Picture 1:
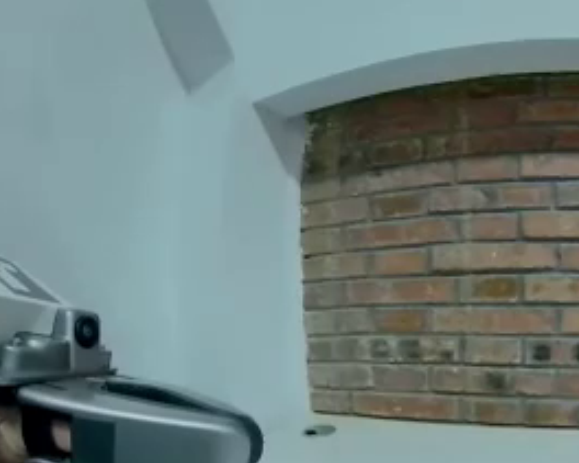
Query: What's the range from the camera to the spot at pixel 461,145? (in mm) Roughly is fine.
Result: 620
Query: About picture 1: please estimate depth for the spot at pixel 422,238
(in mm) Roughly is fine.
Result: 628
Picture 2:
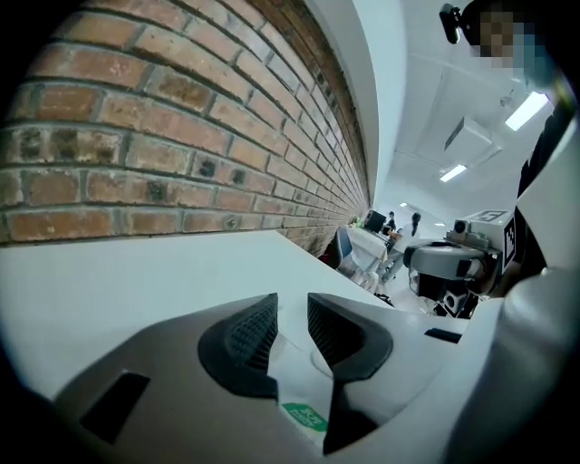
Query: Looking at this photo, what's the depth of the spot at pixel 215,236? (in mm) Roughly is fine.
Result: 312
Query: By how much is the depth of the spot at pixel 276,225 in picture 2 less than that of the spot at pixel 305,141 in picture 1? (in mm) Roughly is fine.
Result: 336
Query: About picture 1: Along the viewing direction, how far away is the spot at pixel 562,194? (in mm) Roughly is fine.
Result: 477
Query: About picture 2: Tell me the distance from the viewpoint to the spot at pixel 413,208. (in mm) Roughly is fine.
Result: 3369
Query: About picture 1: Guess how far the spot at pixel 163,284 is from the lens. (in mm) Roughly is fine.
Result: 652
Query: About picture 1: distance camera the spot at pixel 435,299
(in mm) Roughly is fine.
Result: 583
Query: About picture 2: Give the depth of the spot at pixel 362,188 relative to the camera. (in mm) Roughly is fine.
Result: 1694
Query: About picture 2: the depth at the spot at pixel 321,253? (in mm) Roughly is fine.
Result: 1411
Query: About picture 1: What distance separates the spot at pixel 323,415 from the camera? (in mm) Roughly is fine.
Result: 679
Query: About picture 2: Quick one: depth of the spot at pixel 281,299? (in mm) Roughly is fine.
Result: 228
